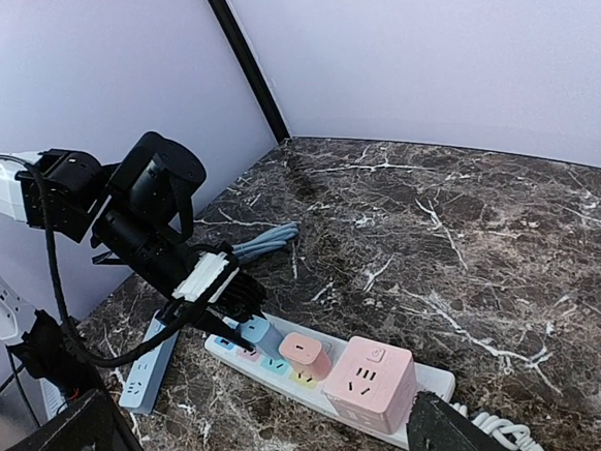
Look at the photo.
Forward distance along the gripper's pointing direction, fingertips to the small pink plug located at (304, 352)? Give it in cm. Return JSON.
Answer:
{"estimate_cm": 18.4}
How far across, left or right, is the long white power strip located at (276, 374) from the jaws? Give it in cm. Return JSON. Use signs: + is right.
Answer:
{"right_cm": 1.5}
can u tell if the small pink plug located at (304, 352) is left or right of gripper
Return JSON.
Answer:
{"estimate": "right"}
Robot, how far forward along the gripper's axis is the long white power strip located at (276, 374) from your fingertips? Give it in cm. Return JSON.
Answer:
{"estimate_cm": 20.4}
